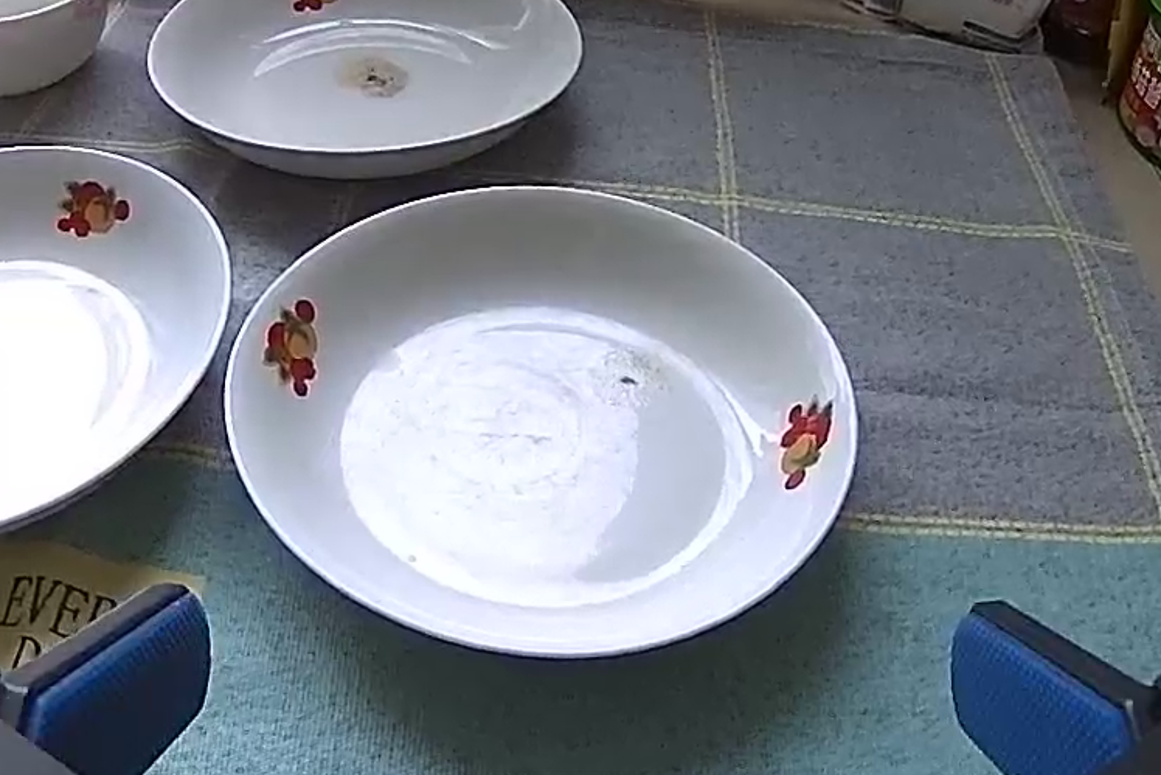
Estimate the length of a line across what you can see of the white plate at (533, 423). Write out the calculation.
Real size: about 17.6 cm
Edge pixels: (227, 422), (856, 422)
Size in pixels = 856 - 227 = 629 px
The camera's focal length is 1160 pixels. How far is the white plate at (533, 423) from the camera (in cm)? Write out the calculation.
Distance from the camera = focal length * real size / size in pixels = 1160 * 17.6 / 629 = 32.5 cm
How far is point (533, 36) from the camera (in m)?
0.492
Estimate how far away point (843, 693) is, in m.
0.295
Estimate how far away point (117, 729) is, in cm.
10.7
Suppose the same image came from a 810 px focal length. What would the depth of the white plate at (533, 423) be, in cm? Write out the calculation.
Distance from the camera = focal length * real size / size in pixels = 810 * 17.6 / 629 = 22.7 cm
